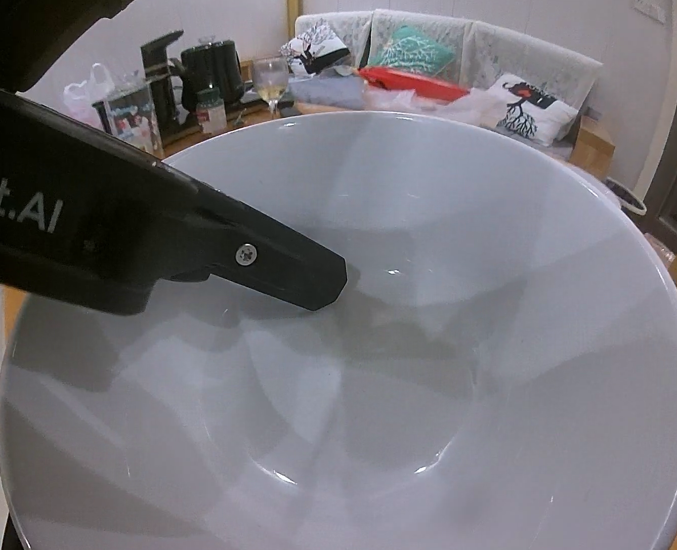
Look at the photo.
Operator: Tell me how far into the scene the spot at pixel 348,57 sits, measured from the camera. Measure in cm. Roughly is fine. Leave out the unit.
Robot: 152
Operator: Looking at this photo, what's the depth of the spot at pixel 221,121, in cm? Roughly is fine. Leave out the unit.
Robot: 47
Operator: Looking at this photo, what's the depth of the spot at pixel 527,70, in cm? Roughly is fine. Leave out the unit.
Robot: 98
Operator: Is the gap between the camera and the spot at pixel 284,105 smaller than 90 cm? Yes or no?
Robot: Yes.
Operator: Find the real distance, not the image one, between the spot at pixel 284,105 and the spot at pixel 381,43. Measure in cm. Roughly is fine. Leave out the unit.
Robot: 124
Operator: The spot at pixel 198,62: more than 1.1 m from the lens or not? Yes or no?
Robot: No.
